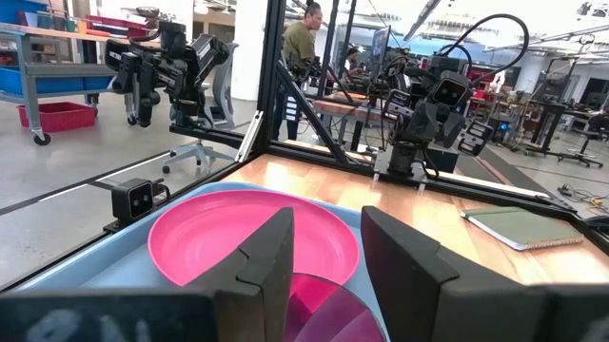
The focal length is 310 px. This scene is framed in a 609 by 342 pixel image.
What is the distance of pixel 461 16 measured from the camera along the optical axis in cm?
468.5

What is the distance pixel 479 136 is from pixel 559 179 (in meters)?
4.453

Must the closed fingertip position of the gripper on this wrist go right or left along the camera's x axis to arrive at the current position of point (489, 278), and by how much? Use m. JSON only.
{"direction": "right", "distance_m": 0.027}

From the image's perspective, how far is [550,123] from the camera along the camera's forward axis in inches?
197.06

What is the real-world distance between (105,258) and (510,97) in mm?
5988

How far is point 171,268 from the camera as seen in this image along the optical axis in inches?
12.84

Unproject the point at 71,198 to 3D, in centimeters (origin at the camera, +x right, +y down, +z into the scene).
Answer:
(-161.1, 18.0, 210.9)

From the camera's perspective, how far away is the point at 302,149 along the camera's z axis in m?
0.863

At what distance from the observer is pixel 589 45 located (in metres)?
4.767

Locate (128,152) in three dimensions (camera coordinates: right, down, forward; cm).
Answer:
(-179.2, -20.1, 312.1)

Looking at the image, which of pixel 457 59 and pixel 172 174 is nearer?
pixel 457 59

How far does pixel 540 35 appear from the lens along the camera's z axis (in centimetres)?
488.8

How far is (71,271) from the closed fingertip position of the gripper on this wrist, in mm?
316

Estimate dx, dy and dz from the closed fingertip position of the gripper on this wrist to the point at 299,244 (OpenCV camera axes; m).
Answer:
(-0.018, 0.080, 0.309)

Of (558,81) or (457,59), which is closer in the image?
(457,59)

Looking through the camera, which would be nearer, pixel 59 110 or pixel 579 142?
pixel 59 110

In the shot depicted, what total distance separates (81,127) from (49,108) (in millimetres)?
339

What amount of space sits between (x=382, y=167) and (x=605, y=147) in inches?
267.88

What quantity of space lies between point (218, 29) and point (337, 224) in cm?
561.5

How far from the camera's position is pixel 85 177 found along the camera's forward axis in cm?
246.2

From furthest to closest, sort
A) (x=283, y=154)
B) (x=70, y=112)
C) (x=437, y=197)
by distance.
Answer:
1. (x=70, y=112)
2. (x=283, y=154)
3. (x=437, y=197)

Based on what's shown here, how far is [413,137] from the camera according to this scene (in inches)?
28.51

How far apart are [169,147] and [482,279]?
373.6 centimetres

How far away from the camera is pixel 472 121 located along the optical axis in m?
0.547

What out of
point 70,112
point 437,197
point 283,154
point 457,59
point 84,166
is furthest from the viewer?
point 70,112

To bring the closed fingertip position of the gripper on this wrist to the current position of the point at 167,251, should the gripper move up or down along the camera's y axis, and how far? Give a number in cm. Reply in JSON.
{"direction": "down", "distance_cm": 7.1}

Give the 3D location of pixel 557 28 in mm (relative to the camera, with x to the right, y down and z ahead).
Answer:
(3996, -2268, 4818)
